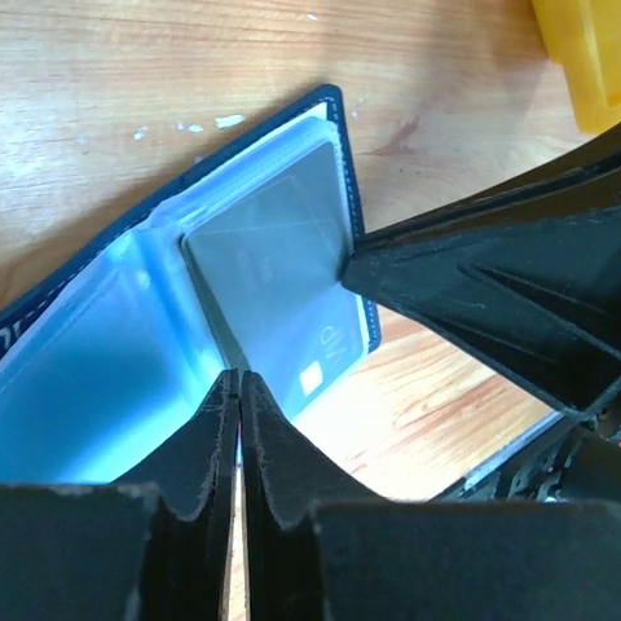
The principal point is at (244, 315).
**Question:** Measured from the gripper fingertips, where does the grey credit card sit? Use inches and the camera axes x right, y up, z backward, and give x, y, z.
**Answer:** (0.3, 1.4, -0.3)

